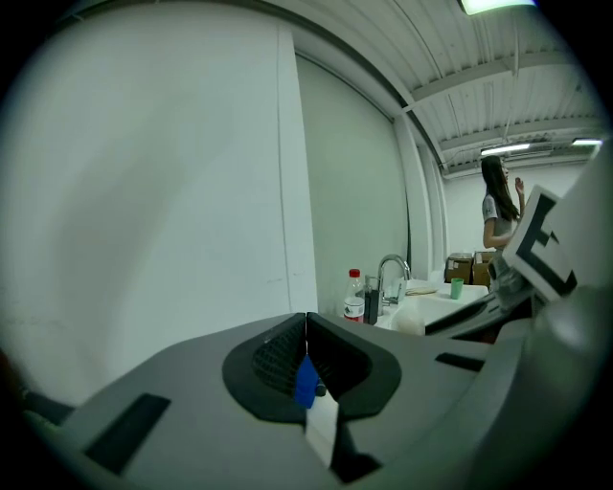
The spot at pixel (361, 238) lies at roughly 94.4cm from the camera.
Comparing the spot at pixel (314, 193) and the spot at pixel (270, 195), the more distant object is the spot at pixel (314, 193).
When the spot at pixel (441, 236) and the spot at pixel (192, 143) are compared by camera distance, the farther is the spot at pixel (441, 236).
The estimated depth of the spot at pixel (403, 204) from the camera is 152.0cm.
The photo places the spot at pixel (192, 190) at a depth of 26.5cm.
